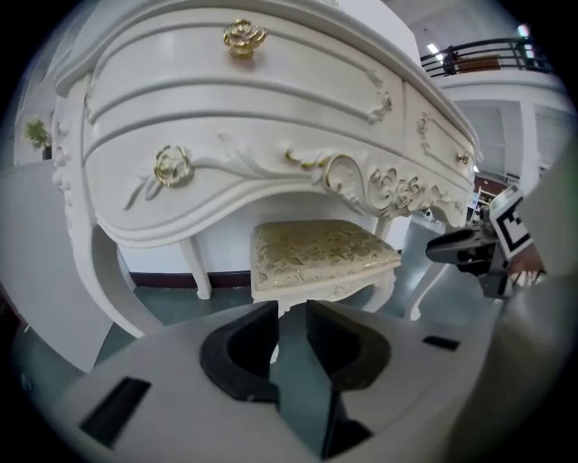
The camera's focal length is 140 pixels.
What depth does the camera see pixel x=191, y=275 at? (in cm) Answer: 58.1 cm
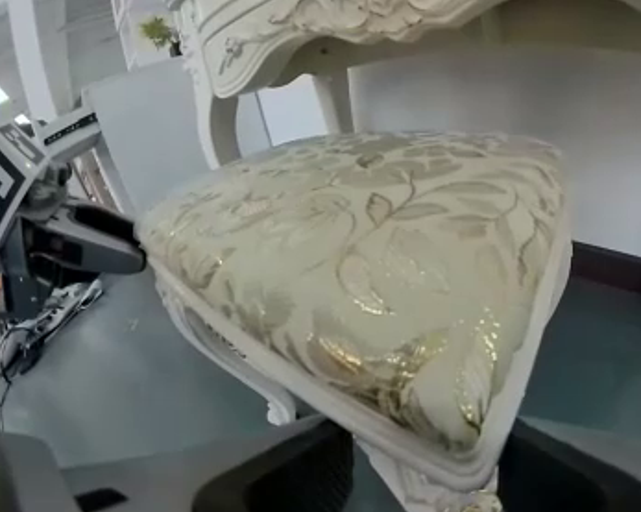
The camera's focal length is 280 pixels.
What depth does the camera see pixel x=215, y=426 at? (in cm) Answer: 57.0 cm
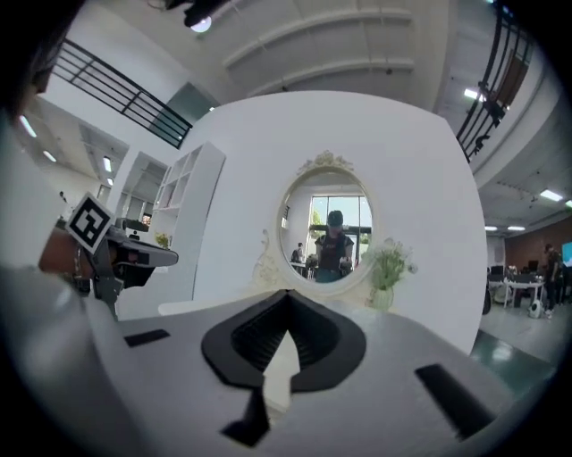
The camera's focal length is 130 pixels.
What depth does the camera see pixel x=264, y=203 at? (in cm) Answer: 78.4 cm
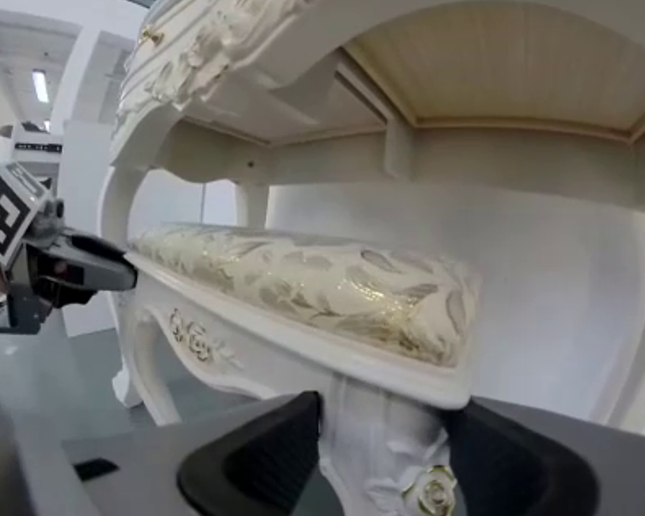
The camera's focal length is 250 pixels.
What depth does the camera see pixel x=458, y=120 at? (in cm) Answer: 29.1 cm
